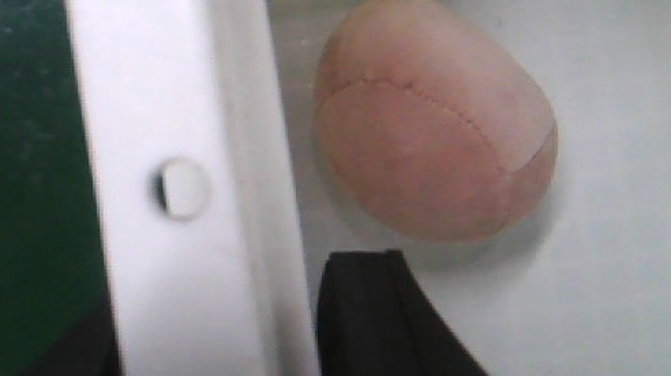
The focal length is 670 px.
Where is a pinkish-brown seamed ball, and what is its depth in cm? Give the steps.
Location: (433, 120)
Opposite edges: (327, 41), (532, 210)
Apparent size = √((532 − 327)² + (210 − 41)²) = 266 px
Actual size ≈ 8.7 cm
Depth = focal length × actual size / apparent size = 670 × 8.7 / 266 = 21.9 cm
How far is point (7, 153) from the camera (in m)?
0.29
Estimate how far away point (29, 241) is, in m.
0.29
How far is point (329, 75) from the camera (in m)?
0.23
